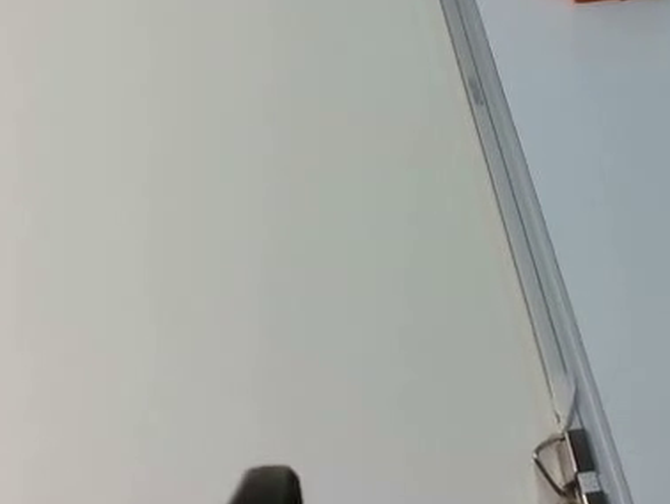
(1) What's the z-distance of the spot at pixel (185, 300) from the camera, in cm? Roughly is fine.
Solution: Somewhere near 49 centimetres.
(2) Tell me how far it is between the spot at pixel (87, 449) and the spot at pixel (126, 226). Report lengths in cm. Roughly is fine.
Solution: Best guess: 12 centimetres.
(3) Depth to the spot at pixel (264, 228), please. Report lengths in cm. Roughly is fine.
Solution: It's 52 centimetres away.
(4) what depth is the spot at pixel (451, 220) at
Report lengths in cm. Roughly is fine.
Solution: Somewhere near 51 centimetres.
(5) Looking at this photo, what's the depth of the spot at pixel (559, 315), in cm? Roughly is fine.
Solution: Around 47 centimetres.
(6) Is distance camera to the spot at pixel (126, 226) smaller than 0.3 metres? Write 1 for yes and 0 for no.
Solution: 0
